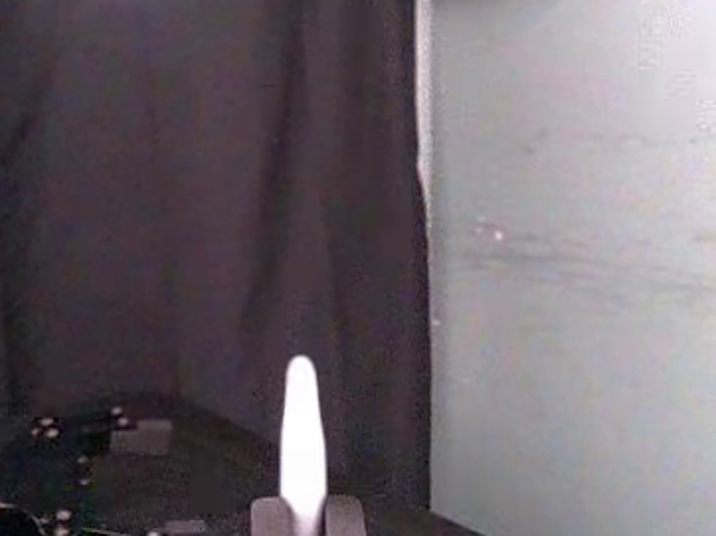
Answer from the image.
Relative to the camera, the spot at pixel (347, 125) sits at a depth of 35.7 in.
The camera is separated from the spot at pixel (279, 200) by 35.5 in.
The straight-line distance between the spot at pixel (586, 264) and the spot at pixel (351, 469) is 14.6 in.
